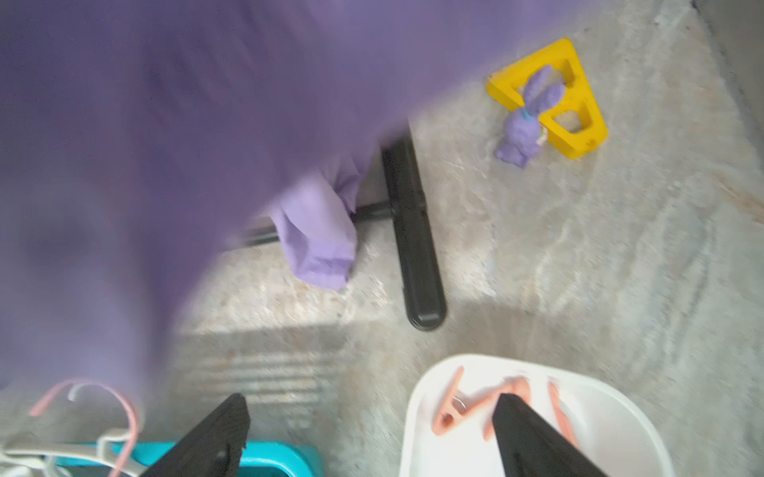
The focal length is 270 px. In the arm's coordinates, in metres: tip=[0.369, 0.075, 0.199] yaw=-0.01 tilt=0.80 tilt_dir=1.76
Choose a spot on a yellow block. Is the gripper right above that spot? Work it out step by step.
Yellow block: pixel (578, 123)
Where the gripper would land: (407, 367)
Offset right in the image ≈ 0.196 m
Offset up in the image ≈ 0.239 m
Image right, in the arm's axes = (cos(yaw), sin(yaw)) = (cos(-0.01), sin(-0.01)) = (1.000, -0.010)
Image up, in the arm's axes = (-sin(yaw), cos(yaw)) = (0.010, 1.000)
Move = offset right × image right + offset up × image up = 0.196 × (1.000, -0.010) + 0.239 × (0.010, 1.000) = (0.198, 0.237) m
New position = tip + move = (0.369, 0.075) + (0.198, 0.237) = (0.567, 0.312) m
Distance to move = √(0.198² + 0.237²) = 0.309 m
Lined up (within 0.02 m)? 0.309 ≥ 0.02, so no
